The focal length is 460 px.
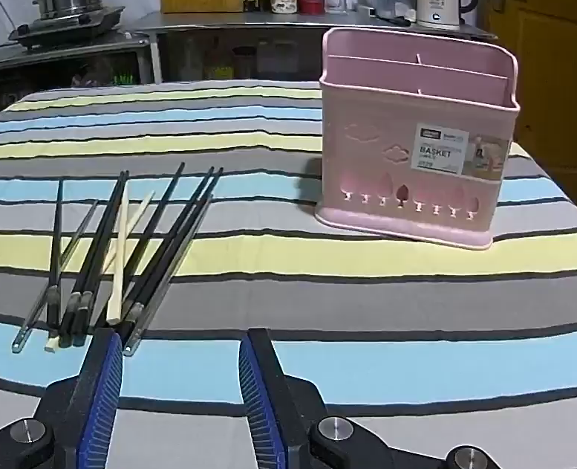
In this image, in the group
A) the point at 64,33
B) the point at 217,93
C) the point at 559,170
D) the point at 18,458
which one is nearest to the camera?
the point at 18,458

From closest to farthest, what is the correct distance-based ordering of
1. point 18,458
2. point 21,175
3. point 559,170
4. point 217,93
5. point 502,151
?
point 18,458 → point 502,151 → point 21,175 → point 217,93 → point 559,170

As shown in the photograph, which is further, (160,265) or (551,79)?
(551,79)

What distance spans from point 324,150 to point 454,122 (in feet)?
0.331

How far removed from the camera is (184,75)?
1585 millimetres

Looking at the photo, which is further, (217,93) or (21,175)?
(217,93)

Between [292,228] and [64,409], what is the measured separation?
0.922ft

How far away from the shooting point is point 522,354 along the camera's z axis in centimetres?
24.7

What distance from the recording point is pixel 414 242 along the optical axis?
0.342 meters

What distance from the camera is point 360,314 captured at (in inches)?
10.82

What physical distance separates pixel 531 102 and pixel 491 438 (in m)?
1.679

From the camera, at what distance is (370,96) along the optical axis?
304mm

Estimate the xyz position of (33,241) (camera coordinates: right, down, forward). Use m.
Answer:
(-0.204, 0.006, 0.327)

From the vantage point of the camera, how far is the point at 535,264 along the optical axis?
319 millimetres

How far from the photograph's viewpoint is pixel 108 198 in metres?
0.390

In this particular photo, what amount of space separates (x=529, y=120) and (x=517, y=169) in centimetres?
136.2

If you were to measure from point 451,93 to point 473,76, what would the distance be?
23 millimetres

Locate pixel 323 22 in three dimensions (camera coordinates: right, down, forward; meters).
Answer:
(0.134, -0.641, 1.304)

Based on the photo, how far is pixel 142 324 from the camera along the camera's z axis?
0.258 metres

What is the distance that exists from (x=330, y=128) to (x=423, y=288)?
12.9 centimetres

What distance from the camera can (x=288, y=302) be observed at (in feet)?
0.923

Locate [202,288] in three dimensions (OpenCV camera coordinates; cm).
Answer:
(-5.5, 3.4, 28.9)

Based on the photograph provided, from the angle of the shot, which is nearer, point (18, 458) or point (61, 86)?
point (18, 458)
